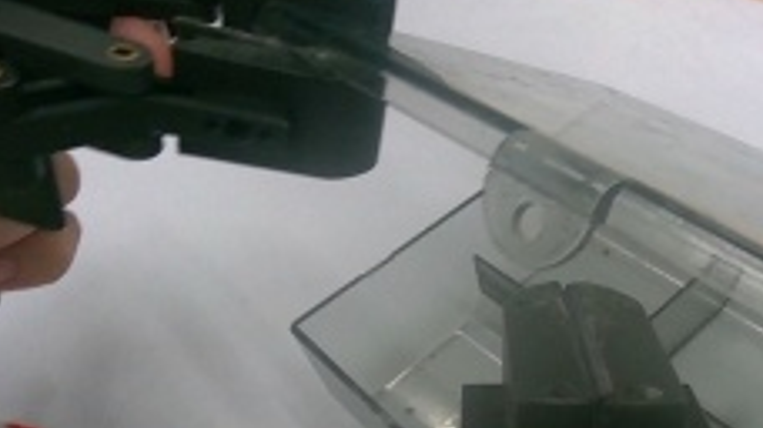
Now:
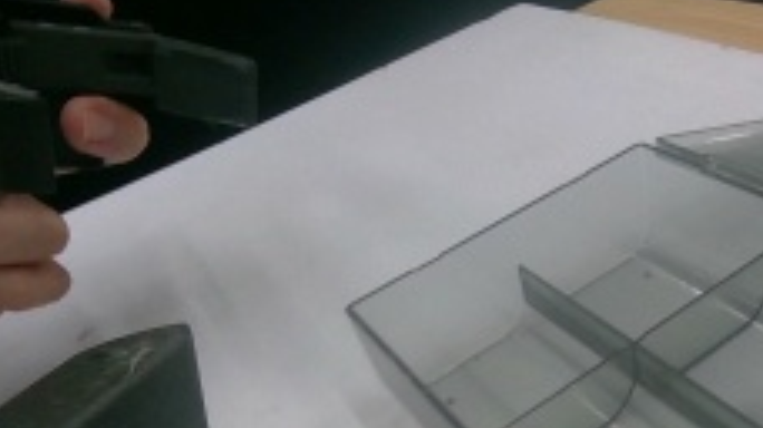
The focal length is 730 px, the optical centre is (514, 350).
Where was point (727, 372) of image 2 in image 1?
[700, 368]
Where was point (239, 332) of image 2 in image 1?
[148, 330]
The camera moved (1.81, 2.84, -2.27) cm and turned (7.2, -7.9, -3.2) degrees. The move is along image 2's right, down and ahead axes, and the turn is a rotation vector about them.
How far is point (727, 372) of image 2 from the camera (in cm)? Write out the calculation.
In image 1: (700, 368)
Lens distortion: small
Corrected for the turn = (700, 368) rotated by (-7.2, 7.9, 3.2) degrees = (811, 478)
Disparity in y = 478 - 372 = 106 px
Pixels from centre = 478 - 350 = 128 px
Depth = (focal length × move down - pixels from centre × move ahead) / disparity = (730 × 2.84 - 128 × (-2.27)) / 106 = (2073.2 - (-290.56)) / 106 = 2363.76 / 106 = 22.3 cm
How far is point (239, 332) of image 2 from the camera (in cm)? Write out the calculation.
In image 1: (148, 330)
Lens distortion: small
Corrected for the turn = (148, 330) rotated by (-7.2, 7.9, 3.2) degrees = (265, 404)
Disparity in y = 404 - 332 = 72 px
Pixels from centre = 404 - 350 = 54 px
Depth = (focal length × move down - pixels from centre × move ahead) / disparity = (730 × 2.84 - 54 × (-2.27)) / 72 = (2073.2 - (-122.58)) / 72 = 2195.78 / 72 = 30.5 cm
